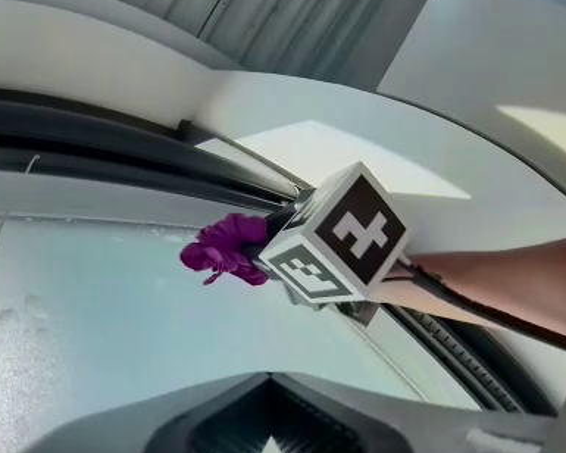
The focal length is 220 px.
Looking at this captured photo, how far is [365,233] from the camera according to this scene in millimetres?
132

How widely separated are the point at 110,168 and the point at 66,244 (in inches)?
3.44

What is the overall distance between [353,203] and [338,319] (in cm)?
23.9

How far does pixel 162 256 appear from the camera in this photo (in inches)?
9.05

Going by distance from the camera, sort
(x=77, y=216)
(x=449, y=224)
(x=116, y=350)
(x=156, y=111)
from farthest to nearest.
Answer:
(x=156, y=111)
(x=449, y=224)
(x=77, y=216)
(x=116, y=350)

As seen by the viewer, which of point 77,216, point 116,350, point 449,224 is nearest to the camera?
point 116,350

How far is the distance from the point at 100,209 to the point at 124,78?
2.532 feet

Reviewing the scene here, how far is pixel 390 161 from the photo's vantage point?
394 millimetres

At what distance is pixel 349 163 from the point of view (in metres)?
0.447

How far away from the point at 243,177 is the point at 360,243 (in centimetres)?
25.2

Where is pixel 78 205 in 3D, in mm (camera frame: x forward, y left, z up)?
(187, 219, 32)

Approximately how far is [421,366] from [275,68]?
5.478 ft

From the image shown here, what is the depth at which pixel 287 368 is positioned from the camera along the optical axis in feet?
0.587

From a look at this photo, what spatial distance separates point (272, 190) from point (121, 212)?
24.3 cm

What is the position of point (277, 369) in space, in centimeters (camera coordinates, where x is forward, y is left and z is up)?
(17.2, 0.4, -12.8)

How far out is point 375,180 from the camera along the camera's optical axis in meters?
0.138

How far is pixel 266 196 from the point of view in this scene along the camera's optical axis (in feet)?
1.244

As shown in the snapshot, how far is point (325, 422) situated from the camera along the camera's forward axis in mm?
59

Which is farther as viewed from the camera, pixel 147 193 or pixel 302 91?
pixel 302 91

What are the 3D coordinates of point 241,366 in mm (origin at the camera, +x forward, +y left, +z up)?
(157, 33, -115)

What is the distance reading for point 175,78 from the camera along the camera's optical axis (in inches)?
29.99

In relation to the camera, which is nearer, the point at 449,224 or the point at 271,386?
the point at 271,386

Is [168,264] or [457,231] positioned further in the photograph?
[457,231]
